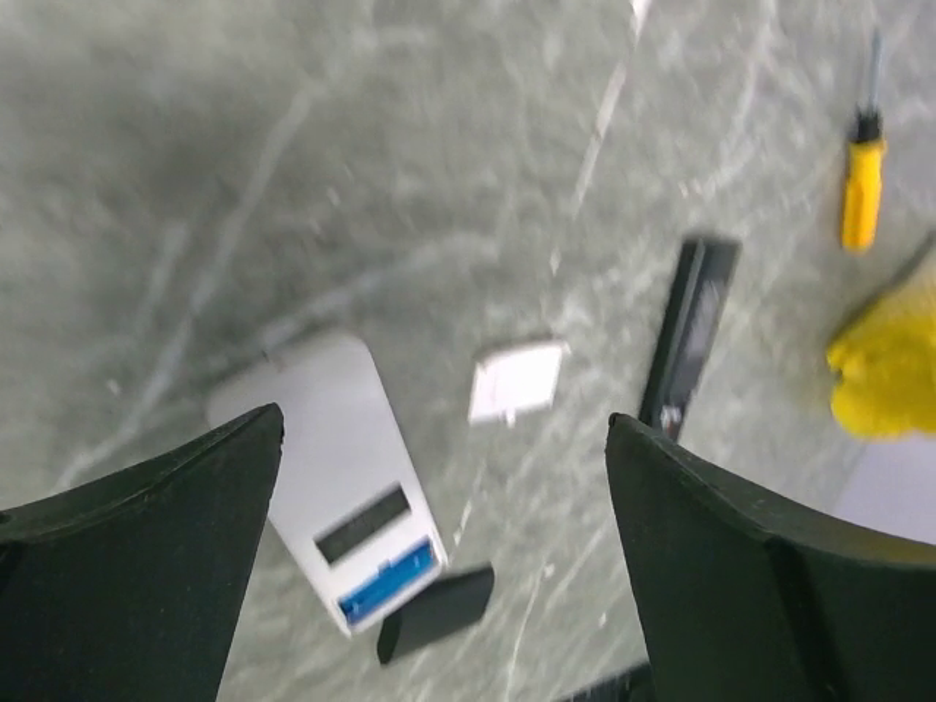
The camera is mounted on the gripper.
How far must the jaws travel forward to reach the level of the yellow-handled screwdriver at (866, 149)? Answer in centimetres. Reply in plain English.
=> The along-axis distance from the fingertips to the yellow-handled screwdriver at (866, 149) works out to 23.9 cm.
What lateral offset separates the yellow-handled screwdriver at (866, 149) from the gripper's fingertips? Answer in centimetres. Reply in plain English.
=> The horizontal offset in the image from the tool tip to the yellow-handled screwdriver at (866, 149) is 24.7 cm right.
